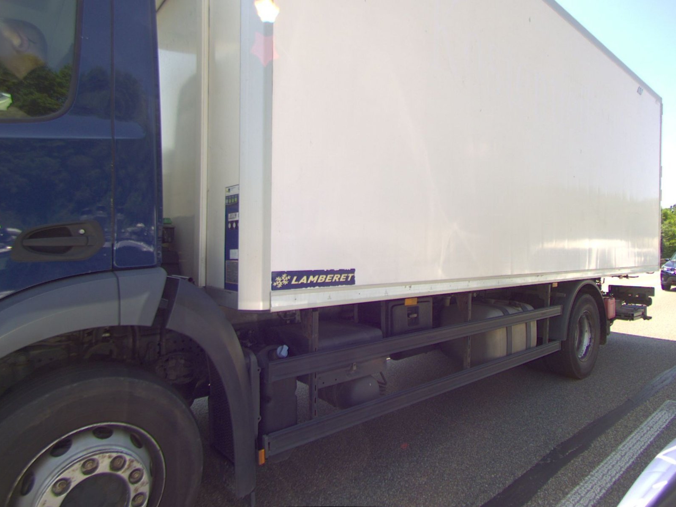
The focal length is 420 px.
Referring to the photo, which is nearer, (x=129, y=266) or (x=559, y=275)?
(x=129, y=266)

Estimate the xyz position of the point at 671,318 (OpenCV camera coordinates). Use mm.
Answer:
(7473, 1393, 9480)

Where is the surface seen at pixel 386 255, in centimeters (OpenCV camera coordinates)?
(31, 1, 271)

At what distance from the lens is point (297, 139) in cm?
226

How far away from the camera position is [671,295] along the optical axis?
46.9ft

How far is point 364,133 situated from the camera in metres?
2.56

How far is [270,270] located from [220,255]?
0.52 metres

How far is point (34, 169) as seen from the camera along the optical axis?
5.24 feet

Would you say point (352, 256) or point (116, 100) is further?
point (352, 256)

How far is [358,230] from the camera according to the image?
8.34 feet

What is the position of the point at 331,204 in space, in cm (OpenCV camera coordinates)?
(-4, -27, 242)

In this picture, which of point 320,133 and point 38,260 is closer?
point 38,260

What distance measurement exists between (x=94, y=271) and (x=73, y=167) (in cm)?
41

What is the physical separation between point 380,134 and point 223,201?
105cm

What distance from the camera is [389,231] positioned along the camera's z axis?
2.73 m

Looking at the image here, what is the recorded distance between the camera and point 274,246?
2171 mm

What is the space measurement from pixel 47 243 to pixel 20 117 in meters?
0.58

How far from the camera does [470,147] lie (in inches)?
131

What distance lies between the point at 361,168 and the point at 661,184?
664 centimetres

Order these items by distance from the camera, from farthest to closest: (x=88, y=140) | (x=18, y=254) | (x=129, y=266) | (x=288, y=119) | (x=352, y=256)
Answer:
(x=352, y=256), (x=288, y=119), (x=129, y=266), (x=88, y=140), (x=18, y=254)

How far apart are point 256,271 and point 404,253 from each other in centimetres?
108

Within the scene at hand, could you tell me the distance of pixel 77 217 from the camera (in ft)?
5.54

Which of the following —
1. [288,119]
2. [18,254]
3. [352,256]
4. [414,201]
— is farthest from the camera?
[414,201]
